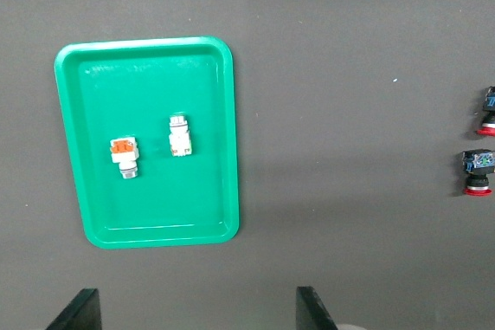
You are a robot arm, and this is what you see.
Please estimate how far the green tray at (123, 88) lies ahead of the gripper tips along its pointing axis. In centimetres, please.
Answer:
Around 38.0 cm to go.
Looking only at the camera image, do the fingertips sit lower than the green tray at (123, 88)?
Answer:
Yes.
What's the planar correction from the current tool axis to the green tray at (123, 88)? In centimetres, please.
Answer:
Move 14.4 cm left and 17.8 cm up.
